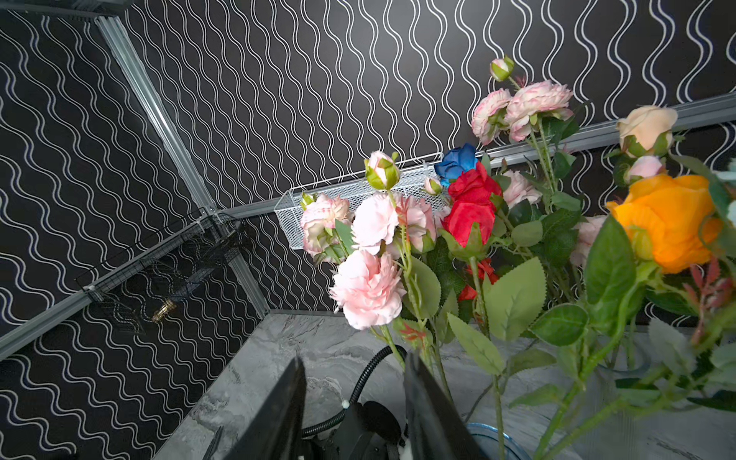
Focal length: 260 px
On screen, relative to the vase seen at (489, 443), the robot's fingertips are higher.
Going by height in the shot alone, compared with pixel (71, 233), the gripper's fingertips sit lower.
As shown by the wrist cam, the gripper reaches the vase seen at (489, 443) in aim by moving down.
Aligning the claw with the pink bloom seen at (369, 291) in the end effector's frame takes 1.5 cm to the right and 6.6 cm down.
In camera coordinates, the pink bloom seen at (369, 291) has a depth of 22.9 cm.
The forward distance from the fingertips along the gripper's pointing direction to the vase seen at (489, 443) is 8.4 cm.
